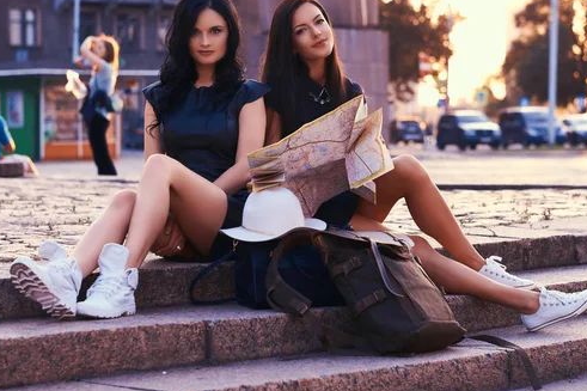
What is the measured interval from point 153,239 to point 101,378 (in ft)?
2.56

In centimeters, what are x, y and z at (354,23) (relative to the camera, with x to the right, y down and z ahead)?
(104, -294, 2178)

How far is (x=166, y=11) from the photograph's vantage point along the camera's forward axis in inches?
2067

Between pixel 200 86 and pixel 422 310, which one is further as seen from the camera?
pixel 200 86

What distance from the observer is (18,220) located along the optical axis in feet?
26.5

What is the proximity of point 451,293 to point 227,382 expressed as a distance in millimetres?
1516

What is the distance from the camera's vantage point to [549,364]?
5352mm

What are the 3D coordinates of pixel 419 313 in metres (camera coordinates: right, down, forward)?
(0.49, 0.46, 4.95)

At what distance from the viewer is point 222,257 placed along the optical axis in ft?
17.7

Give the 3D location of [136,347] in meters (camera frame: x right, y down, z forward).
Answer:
(-0.58, 0.56, 4.76)

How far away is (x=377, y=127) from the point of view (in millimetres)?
5356

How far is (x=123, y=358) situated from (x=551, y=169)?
16882 mm

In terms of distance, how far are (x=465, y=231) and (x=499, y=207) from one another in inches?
98.5

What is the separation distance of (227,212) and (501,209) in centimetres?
424

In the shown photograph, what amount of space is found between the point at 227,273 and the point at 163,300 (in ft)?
1.09

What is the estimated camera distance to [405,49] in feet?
196

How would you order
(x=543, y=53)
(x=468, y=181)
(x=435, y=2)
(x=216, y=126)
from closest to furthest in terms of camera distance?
(x=216, y=126) → (x=468, y=181) → (x=435, y=2) → (x=543, y=53)

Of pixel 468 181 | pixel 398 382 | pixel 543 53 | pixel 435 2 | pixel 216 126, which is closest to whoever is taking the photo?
pixel 398 382

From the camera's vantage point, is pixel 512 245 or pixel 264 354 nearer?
pixel 264 354

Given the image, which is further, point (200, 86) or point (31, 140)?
point (31, 140)

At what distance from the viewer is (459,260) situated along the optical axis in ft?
19.4

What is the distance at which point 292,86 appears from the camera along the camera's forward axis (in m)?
5.95

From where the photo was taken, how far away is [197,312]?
5.21 m
